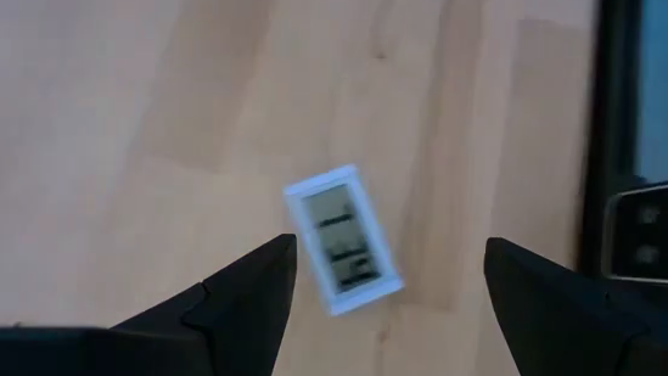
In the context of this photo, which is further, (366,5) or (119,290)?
(366,5)

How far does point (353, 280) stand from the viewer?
176 mm

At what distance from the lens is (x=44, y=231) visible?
18.6 cm

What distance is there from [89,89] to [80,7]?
4.7cm

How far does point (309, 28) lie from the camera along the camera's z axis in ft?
0.712

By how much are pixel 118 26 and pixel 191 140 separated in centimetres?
7.5

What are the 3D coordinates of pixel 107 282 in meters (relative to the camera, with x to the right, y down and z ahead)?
(-0.102, 0.043, 0.183)

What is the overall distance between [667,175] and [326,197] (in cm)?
19.2

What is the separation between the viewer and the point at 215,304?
67mm

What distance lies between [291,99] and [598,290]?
0.167 metres

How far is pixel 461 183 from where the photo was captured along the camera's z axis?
0.667 ft

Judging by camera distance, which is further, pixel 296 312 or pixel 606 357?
pixel 296 312

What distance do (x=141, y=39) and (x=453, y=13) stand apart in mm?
173

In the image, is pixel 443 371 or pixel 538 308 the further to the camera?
pixel 443 371

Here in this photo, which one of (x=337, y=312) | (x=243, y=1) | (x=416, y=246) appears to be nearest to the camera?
(x=337, y=312)

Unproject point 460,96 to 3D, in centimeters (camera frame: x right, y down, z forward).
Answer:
(7.0, -5.0, 21.4)

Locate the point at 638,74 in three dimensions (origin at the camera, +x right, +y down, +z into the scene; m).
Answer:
(0.180, -0.067, 0.222)

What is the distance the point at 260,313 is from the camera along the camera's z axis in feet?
0.259

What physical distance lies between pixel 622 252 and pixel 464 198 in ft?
0.250

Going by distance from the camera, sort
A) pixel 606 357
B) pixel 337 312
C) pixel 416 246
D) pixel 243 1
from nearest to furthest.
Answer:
pixel 606 357
pixel 337 312
pixel 416 246
pixel 243 1

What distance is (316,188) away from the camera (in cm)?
18.2

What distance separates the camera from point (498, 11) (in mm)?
227

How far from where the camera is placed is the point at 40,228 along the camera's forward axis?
0.186m
